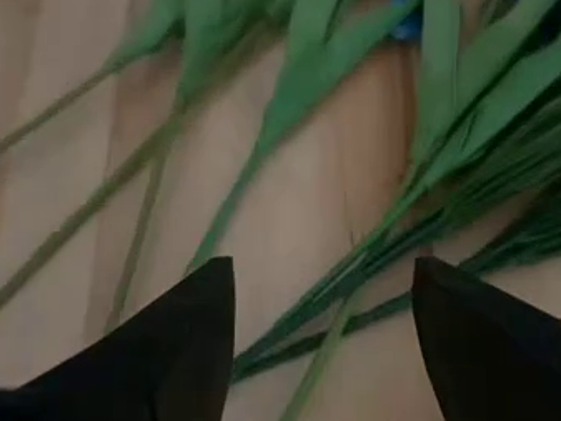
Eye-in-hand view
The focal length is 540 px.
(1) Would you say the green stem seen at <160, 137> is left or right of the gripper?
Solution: left
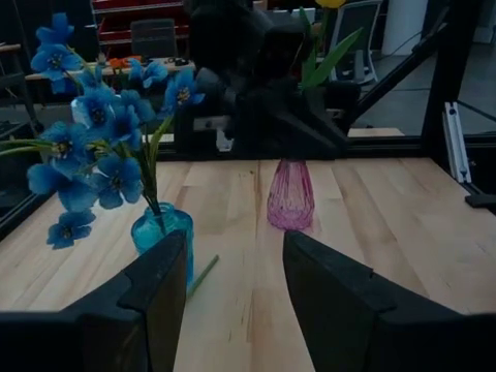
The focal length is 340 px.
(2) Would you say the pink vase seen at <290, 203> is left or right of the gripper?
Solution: right
